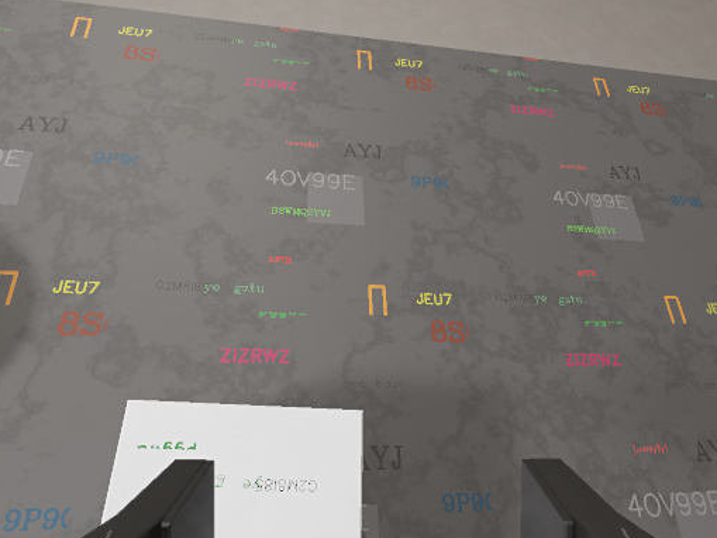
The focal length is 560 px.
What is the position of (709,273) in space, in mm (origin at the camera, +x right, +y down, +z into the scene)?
(271, 4, 424)

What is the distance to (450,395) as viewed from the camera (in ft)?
1.138

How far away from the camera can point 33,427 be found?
30.3 cm

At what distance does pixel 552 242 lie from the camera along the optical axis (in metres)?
0.413

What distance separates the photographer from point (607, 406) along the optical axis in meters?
0.360

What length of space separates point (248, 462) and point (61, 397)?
0.483 ft

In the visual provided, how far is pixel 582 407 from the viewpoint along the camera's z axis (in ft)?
1.171

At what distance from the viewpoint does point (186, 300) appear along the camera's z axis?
0.348 m

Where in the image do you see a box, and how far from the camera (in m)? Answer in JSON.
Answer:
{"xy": [259, 486], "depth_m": 0.221}

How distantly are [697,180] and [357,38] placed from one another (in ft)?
1.045

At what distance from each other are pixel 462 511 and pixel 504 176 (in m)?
0.247

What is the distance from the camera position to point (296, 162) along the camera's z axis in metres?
0.409

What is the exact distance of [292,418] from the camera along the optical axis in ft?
0.768

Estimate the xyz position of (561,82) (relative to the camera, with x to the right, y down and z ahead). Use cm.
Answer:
(18.5, -17.0, 49.8)

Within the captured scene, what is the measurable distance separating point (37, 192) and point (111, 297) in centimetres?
9.2
